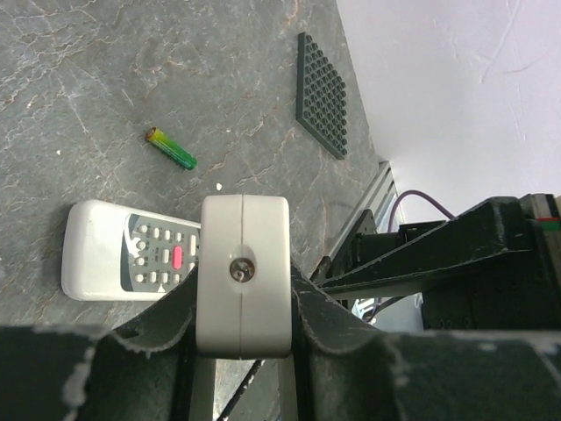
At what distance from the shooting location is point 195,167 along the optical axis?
29.2 cm

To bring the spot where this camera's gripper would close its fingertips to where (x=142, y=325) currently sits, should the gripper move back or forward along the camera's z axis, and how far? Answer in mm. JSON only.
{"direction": "back", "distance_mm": 71}

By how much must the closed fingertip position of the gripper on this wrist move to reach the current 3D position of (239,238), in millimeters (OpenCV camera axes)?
(5, -14, -69)

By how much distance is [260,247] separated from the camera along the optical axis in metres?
0.079

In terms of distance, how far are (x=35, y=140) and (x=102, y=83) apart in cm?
6.1

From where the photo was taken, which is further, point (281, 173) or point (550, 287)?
point (281, 173)

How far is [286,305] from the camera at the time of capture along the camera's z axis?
0.252 ft

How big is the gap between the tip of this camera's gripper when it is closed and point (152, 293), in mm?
101

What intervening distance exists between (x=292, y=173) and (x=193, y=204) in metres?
0.168

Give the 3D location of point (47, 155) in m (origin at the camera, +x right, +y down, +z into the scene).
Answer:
(-0.125, -0.029, 0.193)

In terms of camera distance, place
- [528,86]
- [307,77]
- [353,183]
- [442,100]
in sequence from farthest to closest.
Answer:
[442,100] > [528,86] > [353,183] > [307,77]

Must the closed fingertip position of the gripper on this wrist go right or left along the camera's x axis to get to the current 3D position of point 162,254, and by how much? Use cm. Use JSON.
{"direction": "left", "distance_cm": 6.1}

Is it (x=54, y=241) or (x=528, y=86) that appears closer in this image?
(x=54, y=241)

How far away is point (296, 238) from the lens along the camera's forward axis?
0.421 m

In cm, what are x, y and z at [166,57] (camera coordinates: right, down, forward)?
(-8.7, -11.5, 27.8)

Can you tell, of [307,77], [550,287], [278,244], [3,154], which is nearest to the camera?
[278,244]

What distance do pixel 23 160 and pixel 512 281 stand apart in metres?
0.226

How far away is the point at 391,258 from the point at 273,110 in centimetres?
27.1

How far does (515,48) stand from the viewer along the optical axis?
0.627 m

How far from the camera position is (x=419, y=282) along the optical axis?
0.176 m

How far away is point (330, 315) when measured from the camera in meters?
0.086

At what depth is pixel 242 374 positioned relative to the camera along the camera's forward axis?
12.26 inches

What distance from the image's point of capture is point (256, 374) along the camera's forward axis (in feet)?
1.068

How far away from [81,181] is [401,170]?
0.688 meters

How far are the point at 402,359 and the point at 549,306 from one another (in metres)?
0.117

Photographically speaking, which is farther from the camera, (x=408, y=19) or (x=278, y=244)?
(x=408, y=19)

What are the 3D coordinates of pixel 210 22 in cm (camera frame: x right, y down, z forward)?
(-6.3, -16.8, 33.2)
